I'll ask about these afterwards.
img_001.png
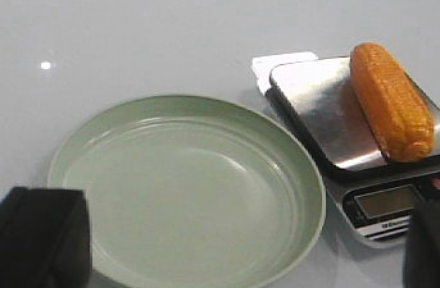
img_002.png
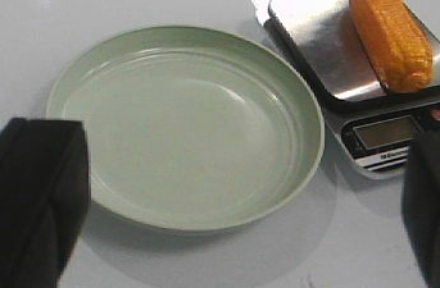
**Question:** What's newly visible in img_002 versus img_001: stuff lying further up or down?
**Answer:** down

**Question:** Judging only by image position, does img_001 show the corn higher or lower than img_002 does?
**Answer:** lower

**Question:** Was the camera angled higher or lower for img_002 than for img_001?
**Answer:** lower

